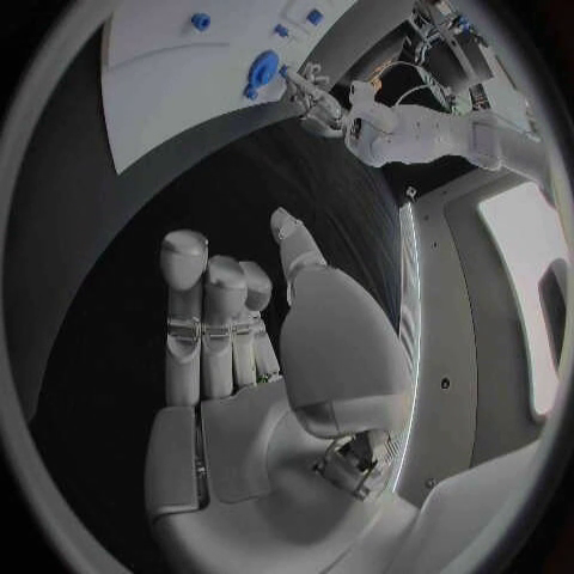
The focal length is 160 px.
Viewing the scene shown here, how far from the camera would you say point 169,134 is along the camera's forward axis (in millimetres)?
150

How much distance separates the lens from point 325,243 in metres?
0.940

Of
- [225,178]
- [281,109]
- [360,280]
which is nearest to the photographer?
[281,109]

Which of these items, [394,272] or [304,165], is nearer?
[304,165]

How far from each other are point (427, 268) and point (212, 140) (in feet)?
7.414

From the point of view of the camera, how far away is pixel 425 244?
1.644 m

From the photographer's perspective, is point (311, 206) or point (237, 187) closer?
point (237, 187)

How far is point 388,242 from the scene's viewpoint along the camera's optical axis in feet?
5.211

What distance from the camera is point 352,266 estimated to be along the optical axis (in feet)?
3.488

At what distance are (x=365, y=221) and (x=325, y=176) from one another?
1.730ft

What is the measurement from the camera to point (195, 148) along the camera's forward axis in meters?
0.230

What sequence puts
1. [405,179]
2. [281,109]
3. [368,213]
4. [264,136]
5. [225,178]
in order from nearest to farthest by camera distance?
[281,109]
[225,178]
[264,136]
[368,213]
[405,179]

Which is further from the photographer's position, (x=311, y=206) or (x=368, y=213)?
(x=368, y=213)

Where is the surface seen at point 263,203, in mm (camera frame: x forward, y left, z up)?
(722, 87, 316)

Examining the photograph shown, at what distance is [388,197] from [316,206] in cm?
185.9

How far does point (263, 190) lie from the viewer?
73.5 centimetres

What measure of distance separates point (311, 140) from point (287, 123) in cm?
23.1

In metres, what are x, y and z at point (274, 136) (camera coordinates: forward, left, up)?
(0.842, 0.047, 0.752)

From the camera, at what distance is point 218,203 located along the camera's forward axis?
1.925ft

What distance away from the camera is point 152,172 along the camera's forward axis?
0.176 metres

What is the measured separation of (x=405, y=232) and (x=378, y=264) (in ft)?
4.325

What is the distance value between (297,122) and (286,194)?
66.7cm

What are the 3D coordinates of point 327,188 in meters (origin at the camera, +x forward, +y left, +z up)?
(1.053, -0.324, 0.570)
